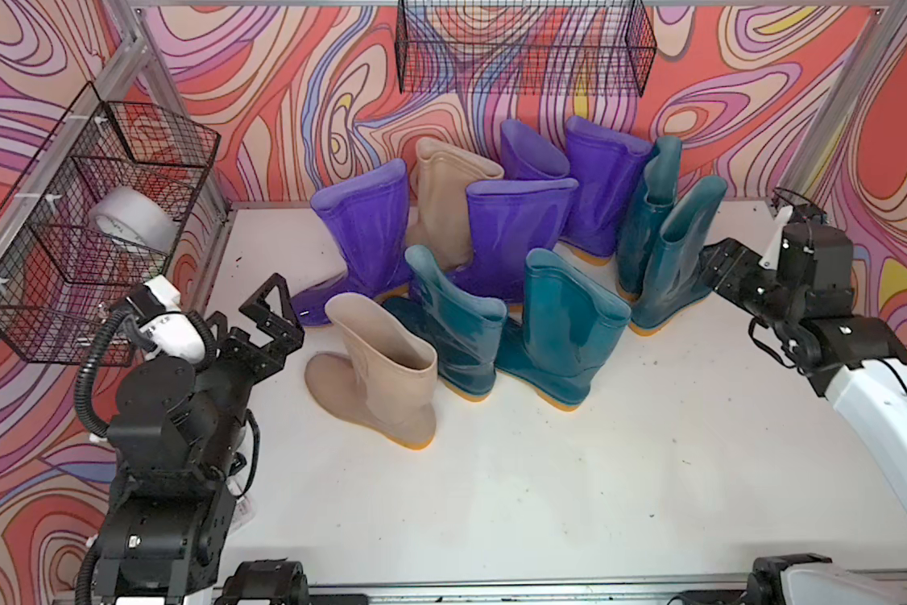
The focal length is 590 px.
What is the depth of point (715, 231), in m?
0.939
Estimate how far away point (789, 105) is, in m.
1.097
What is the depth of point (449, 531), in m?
0.834
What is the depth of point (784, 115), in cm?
111.7
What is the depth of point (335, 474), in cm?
91.1
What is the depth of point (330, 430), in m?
0.921
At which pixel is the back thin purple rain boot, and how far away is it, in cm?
(526, 152), 98.2 cm
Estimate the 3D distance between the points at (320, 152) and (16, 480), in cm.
70.3
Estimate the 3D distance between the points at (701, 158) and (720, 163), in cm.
4.7
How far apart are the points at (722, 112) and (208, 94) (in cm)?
94.8
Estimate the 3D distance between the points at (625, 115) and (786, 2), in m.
0.309
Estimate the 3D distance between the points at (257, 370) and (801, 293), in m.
0.541
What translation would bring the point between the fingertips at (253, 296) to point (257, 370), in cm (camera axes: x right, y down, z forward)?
3.1, 6.7, -7.1
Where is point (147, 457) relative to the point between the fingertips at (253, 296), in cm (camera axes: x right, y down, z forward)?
-0.1, 10.7, -20.4
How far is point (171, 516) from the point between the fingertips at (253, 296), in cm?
25.0
